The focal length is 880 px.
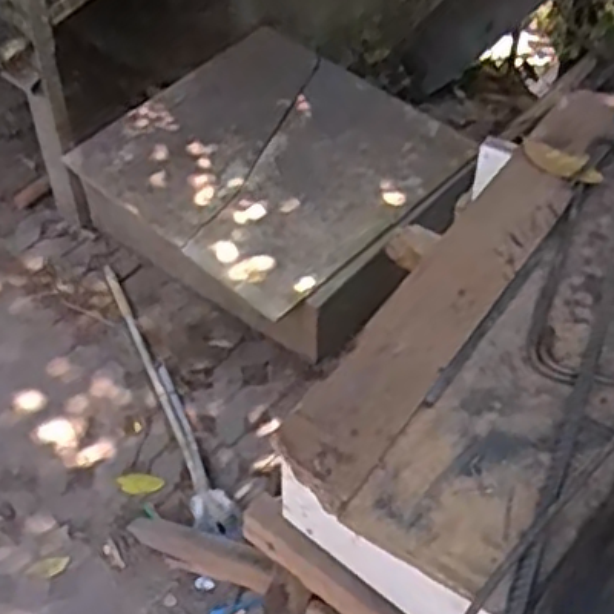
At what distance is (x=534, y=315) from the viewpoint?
2.673 feet

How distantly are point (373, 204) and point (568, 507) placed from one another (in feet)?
3.377

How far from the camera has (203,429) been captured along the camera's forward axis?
5.235 ft

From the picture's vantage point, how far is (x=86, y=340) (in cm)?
171.9

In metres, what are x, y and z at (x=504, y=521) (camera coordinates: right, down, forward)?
(0.153, 0.168, 0.677)

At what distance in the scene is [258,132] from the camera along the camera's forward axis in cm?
180.0

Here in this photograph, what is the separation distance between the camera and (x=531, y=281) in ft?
2.771

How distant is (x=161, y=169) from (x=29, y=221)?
14.27 inches

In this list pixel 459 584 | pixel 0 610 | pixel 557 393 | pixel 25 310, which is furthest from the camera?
pixel 25 310

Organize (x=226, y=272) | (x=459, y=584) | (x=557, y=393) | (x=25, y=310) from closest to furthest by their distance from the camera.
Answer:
1. (x=459, y=584)
2. (x=557, y=393)
3. (x=226, y=272)
4. (x=25, y=310)

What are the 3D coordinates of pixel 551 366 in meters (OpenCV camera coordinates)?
(0.211, 0.053, 0.770)

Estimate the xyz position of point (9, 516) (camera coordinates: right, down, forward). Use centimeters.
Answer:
(-52.5, 37.0, 149.1)

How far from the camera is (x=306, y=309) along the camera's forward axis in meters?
1.559

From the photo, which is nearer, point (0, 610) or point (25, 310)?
point (0, 610)

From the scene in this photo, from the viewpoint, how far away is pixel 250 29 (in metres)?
1.996

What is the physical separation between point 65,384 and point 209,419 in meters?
0.294

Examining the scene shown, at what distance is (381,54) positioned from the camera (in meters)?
1.906

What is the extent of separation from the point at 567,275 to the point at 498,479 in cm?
24.6

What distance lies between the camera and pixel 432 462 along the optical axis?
0.710 m

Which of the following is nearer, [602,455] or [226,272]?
[602,455]

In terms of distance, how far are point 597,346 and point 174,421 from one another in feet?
3.233

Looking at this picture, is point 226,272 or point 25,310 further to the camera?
point 25,310

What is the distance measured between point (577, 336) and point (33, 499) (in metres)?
1.062
